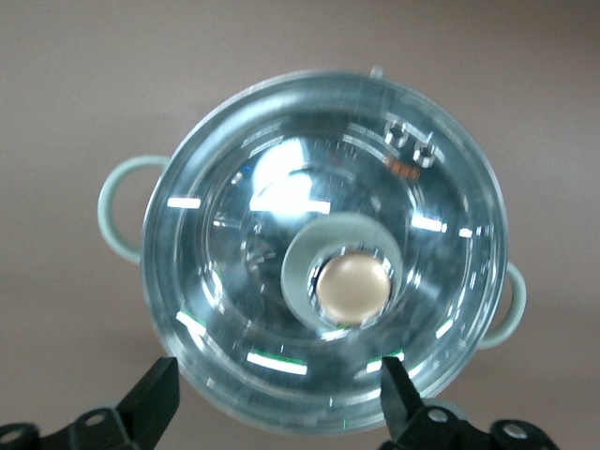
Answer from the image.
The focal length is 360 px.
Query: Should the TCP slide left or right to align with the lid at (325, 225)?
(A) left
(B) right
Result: (B)
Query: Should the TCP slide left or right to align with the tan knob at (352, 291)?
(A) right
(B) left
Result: (A)
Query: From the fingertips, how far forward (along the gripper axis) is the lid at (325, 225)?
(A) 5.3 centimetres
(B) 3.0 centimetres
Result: (A)
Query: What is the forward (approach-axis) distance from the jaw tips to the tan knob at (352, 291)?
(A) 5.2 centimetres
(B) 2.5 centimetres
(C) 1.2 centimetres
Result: (B)
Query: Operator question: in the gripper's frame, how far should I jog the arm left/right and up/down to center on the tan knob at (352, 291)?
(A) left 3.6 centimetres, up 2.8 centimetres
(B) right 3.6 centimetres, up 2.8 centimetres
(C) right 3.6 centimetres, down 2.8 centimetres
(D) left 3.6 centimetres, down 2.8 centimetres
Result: (B)
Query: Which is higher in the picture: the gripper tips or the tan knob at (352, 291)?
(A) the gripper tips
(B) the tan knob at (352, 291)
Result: (B)
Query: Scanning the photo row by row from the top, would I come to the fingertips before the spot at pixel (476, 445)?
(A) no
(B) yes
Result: (B)
